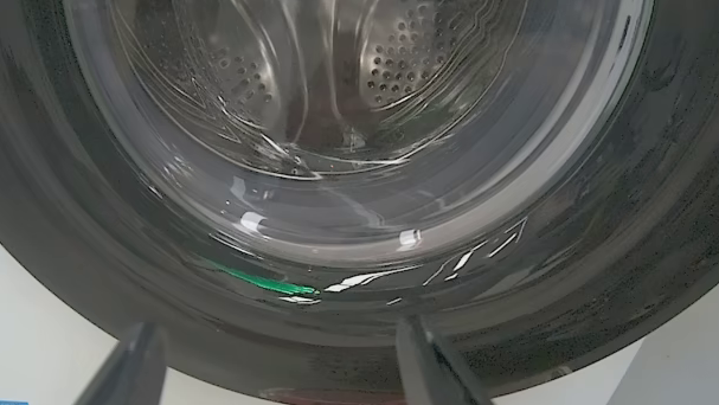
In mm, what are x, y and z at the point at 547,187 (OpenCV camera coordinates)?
(113, -8, 363)

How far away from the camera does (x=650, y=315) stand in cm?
35.3

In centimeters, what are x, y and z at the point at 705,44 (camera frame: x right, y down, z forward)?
(17.8, -8.2, 31.7)

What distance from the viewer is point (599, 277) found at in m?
0.364

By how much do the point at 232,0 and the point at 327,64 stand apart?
0.069 meters

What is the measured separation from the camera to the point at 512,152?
0.377 metres

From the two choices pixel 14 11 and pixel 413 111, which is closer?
pixel 14 11

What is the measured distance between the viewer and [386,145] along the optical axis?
393mm

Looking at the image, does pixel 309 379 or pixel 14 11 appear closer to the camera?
pixel 14 11

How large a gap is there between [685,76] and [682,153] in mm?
42

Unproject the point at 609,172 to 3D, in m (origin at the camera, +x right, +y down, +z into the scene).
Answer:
(0.145, -0.017, 0.354)

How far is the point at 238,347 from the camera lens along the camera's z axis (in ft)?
1.233

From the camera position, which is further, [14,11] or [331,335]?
[331,335]

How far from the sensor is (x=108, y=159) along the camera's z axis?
1.094ft

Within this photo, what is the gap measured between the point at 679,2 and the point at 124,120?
0.312 metres

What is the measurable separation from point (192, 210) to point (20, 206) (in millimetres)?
100

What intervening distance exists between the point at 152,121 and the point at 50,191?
2.97 inches

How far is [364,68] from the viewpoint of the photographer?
1.214 ft

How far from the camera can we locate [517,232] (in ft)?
1.219

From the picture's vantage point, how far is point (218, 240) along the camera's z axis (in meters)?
0.361

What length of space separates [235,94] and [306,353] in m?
0.178
